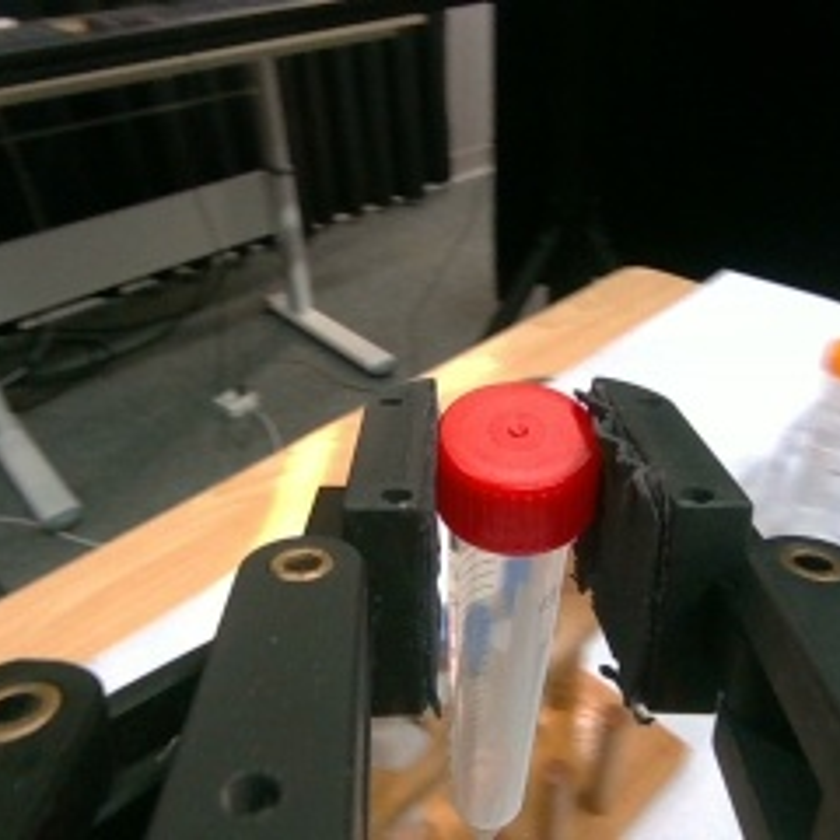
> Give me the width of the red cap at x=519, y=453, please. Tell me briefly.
About 1.7 cm across.
